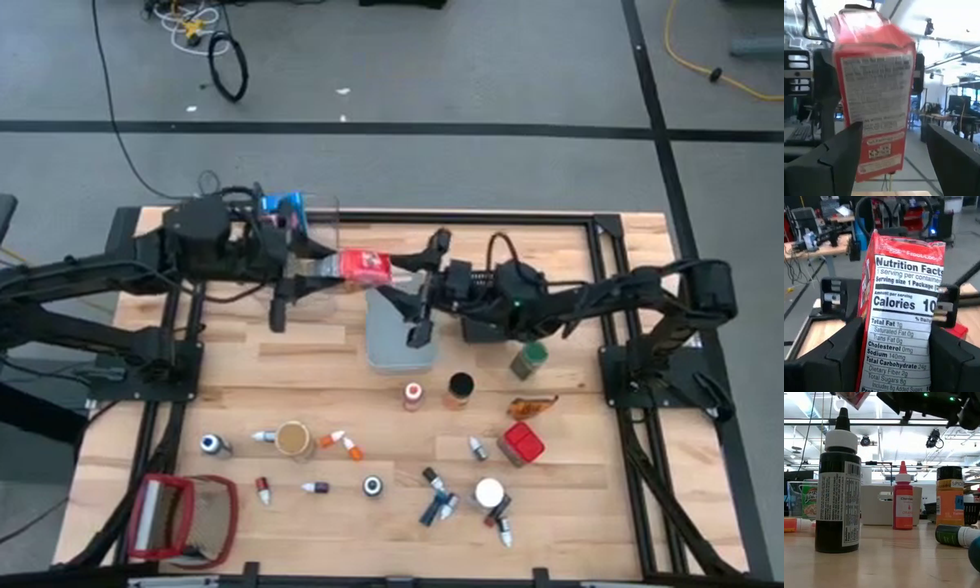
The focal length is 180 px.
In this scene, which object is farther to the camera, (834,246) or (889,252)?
(834,246)

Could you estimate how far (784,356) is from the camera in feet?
5.57

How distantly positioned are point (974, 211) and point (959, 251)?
104.82 inches

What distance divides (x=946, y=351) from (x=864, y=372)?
3.7cm

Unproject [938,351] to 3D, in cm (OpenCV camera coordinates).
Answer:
(2.3, 2.4, 7.5)

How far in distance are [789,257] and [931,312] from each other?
2.10 m

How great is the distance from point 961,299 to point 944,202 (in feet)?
11.07

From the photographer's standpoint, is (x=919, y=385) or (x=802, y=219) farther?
(x=802, y=219)

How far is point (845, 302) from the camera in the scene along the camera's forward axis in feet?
0.78

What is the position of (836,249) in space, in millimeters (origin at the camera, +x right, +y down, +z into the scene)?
(-494, -480, 1921)

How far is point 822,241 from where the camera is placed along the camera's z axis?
1.91 meters

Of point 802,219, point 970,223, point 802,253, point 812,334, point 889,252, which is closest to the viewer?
point 889,252

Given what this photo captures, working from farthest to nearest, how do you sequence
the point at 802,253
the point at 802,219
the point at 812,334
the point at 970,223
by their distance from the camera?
the point at 970,223
the point at 802,219
the point at 802,253
the point at 812,334

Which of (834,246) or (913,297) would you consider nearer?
(913,297)

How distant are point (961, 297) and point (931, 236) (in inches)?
133.60

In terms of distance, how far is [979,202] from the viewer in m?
5.39

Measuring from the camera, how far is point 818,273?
3391mm

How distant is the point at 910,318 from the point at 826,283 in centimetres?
19.8

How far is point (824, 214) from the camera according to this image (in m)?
4.12

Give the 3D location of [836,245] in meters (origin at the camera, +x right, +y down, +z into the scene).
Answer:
(-0.510, -0.539, 2.008)

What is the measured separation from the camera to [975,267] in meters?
0.65

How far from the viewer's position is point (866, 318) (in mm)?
85

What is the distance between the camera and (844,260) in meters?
3.86
